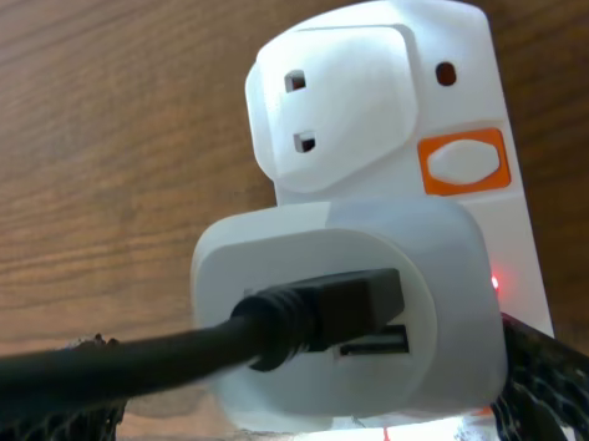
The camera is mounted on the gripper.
The gap between the jaw tips and the white adapter located at column 279, row 246 is about 0.03 m.
